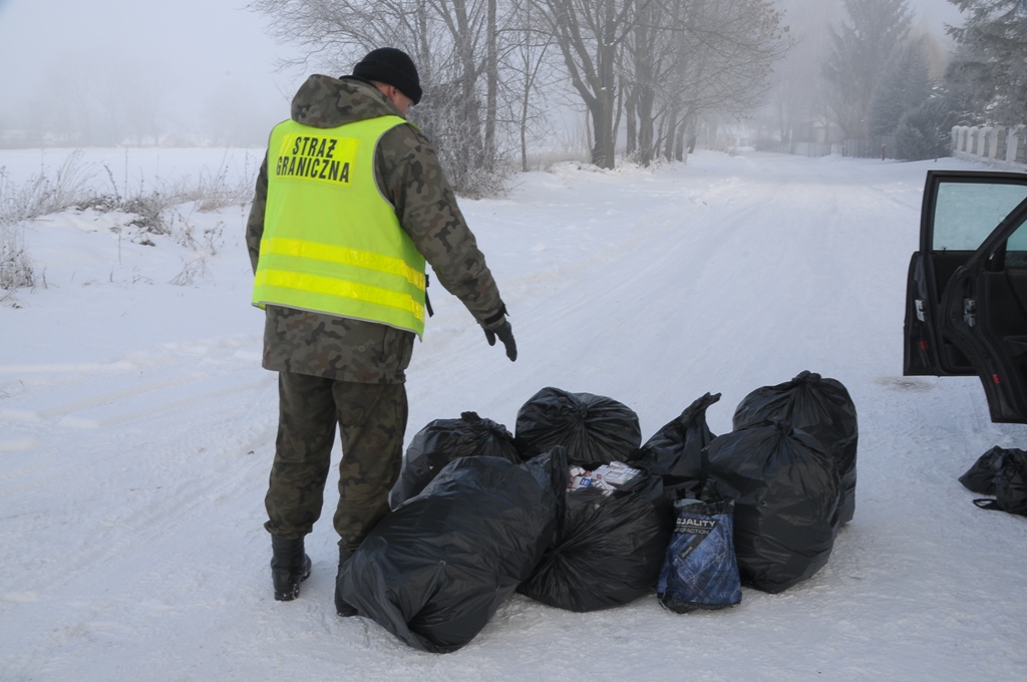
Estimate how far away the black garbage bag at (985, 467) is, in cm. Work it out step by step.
Opposite edges: (996, 445), (982, 494)
Actual size ≈ 23.7 cm
Size in pixels = sqrt((996 - 982)^2 + (494 - 445)^2) = 51 px
Focal length ≈ 810 px
Depth = focal length * actual size / size in pixels = 810 * 23.7 / 51 = 376.4 cm
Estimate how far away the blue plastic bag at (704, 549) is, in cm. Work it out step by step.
Opposite edges: (694, 499), (694, 610)
Actual size ≈ 38.7 cm
Size in pixels = 610 - 499 = 111 px
Depth = focal length * actual size / size in pixels = 810 * 38.7 / 111 = 282.4 cm
